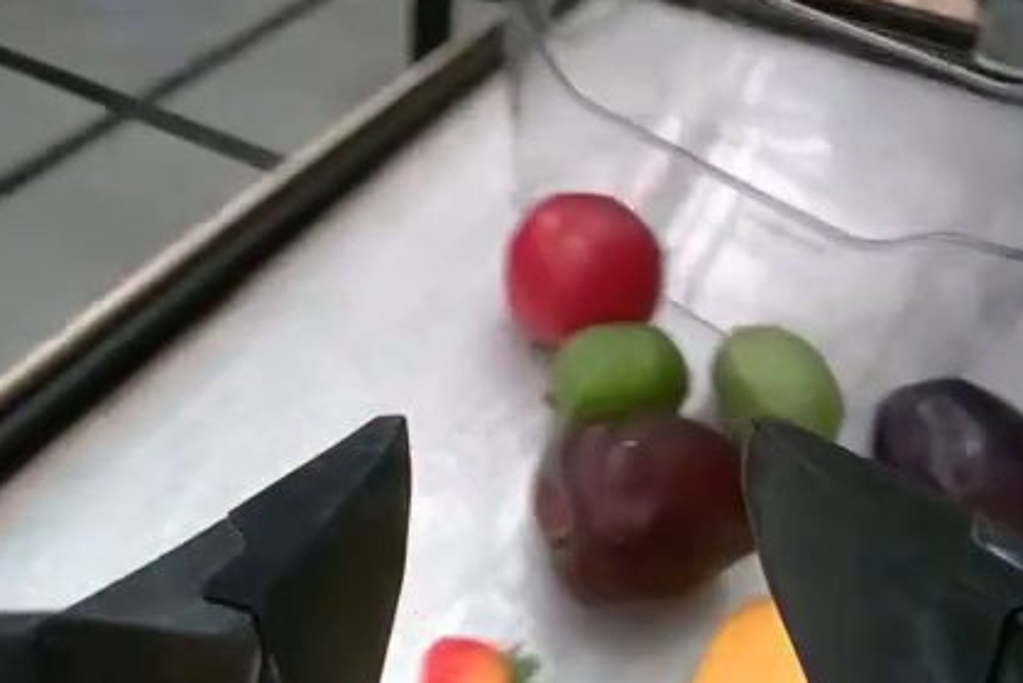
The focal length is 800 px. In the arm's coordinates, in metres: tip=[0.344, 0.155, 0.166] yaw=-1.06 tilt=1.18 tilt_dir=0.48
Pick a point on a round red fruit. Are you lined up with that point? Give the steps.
Round red fruit: at (586, 263)
Where the gripper would land, going straight down: below the image
Gap right in the image ≈ 0.031 m
Gap up in the image ≈ 0.187 m
Image right, in the arm's axes = (cos(yaw), sin(yaw)) = (cos(-1.06), sin(-1.06)) = (0.489, -0.872)
Image up, in the arm's axes = (-sin(yaw), cos(yaw)) = (0.872, 0.489)
Move = gap right × image right + gap up × image up = 0.031 × (0.489, -0.872) + 0.187 × (0.872, 0.489) = (0.178, 0.064) m
Target = tip + move = (0.344, 0.155) + (0.178, 0.064) = (0.522, 0.219) m
Distance to move = √(0.178² + 0.064²) = 0.189 m
Lined up (within 0.02 m)? 0.189 ≥ 0.02, so no
